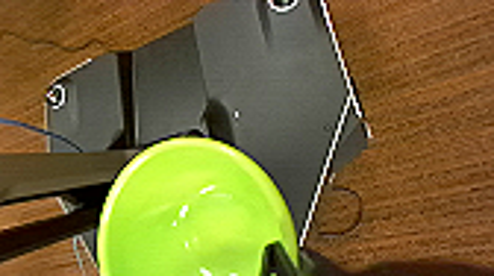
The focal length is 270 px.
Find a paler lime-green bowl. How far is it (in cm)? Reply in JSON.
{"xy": [195, 212], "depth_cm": 17.3}
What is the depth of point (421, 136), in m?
0.59
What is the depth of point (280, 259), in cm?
10.8
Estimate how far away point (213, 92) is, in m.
0.47
